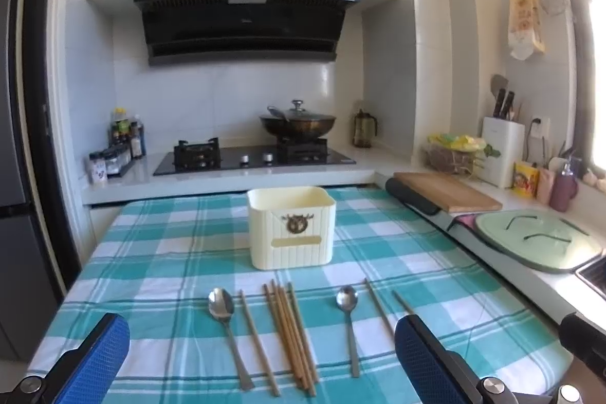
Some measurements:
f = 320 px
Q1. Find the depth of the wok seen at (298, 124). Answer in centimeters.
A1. about 115.0 centimeters

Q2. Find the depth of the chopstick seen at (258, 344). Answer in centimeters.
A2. about 42.6 centimeters

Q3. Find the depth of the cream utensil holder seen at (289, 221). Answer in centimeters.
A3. about 56.9 centimeters

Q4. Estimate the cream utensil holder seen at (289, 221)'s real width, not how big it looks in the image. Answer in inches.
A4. about 6.2 inches

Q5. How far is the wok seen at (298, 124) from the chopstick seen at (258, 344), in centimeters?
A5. about 92.2 centimeters

